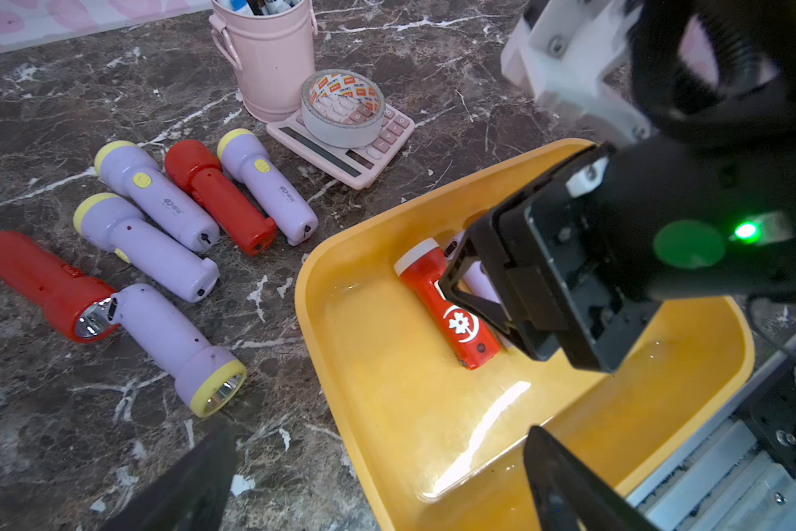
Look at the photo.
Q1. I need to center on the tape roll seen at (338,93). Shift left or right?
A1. Left, that's it.

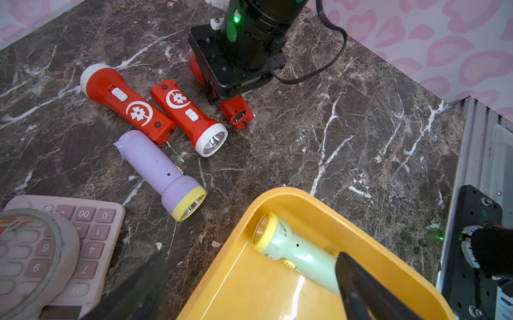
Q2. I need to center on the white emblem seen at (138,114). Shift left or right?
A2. Left, that's it.

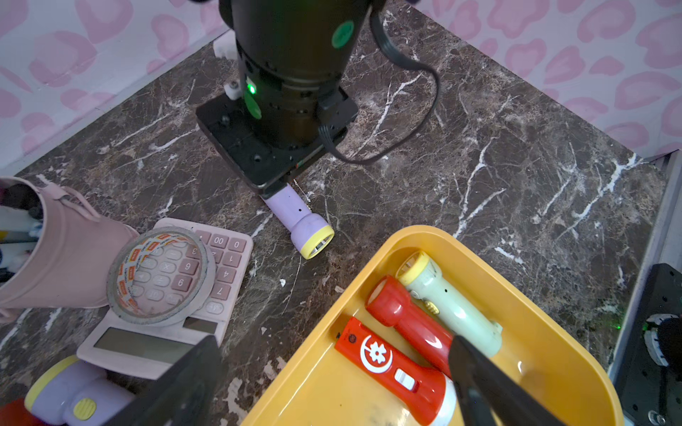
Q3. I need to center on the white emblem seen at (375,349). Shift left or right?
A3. Right, that's it.

